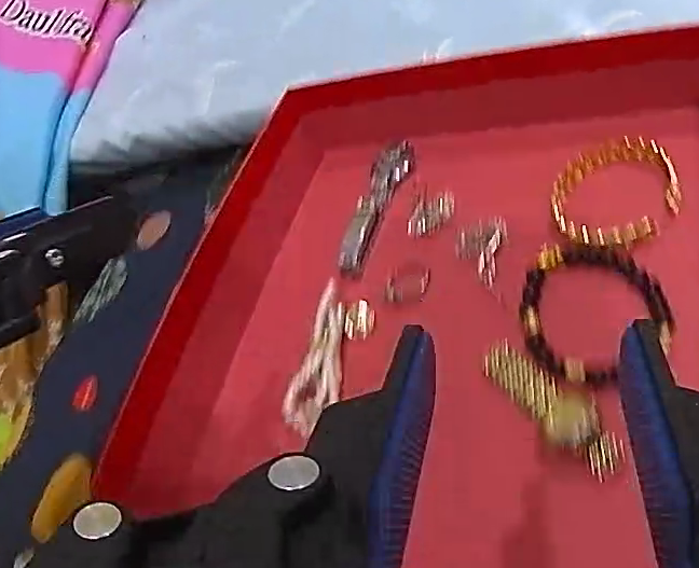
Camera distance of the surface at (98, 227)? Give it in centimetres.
I'd say 20.0 cm.
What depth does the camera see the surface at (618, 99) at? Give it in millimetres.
Looks like 289 mm.
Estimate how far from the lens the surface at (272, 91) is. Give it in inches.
Estimated at 15.5 in.
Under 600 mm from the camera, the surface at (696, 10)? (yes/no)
Yes.
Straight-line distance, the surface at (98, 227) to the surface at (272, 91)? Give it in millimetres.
Around 220 mm.
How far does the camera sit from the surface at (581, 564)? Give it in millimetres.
196 mm, roughly.
